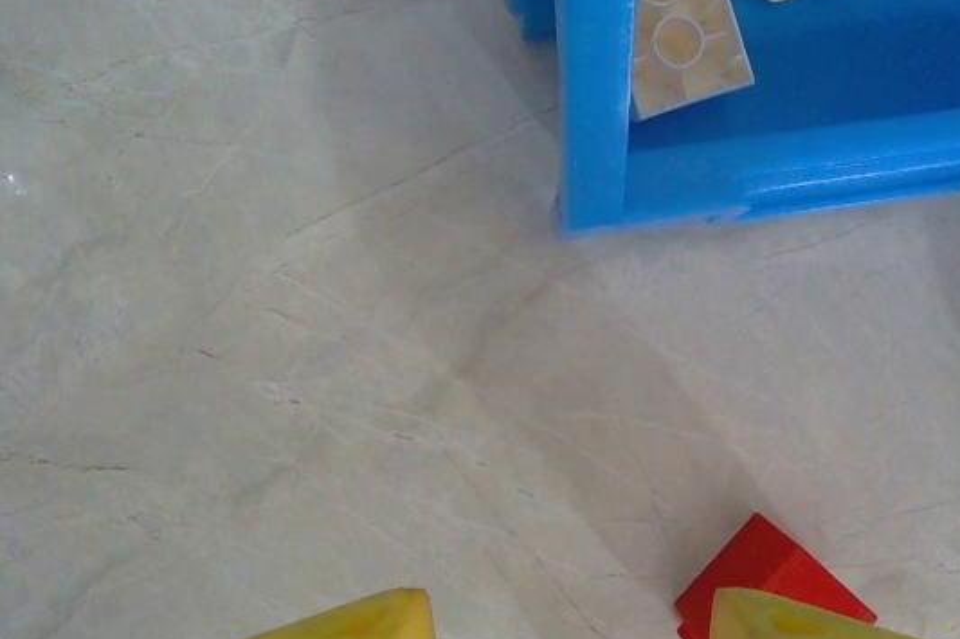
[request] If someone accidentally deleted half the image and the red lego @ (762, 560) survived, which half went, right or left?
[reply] Left
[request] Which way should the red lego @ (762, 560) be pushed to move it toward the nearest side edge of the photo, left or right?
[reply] Right
